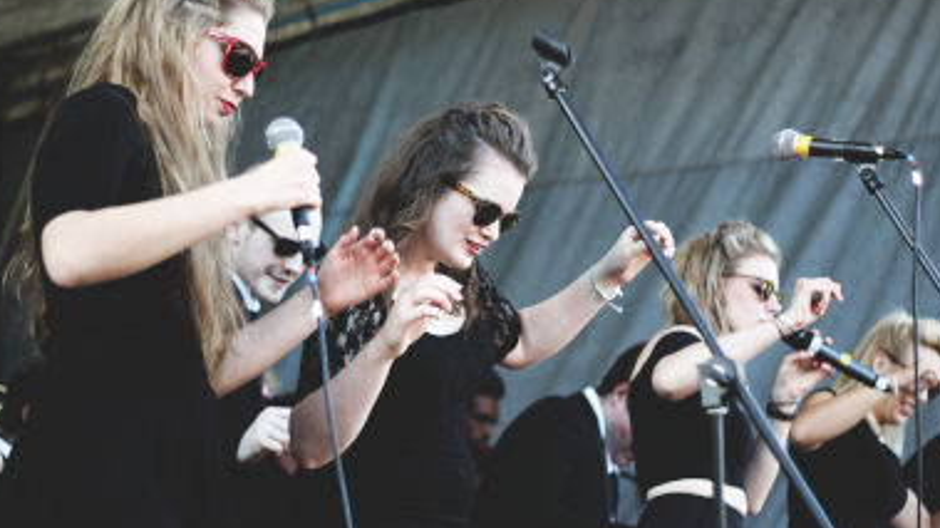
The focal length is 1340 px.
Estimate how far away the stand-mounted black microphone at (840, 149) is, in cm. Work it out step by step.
Edges: (772, 143), (905, 152)
Real size across the view: about 33.8 cm
Size in pixels = sqrt((905 - 772)^2 + (152 - 143)^2) = 133 px
Distance = focal length * real size / size in pixels = 1340 * 33.8 / 133 = 340.5 cm
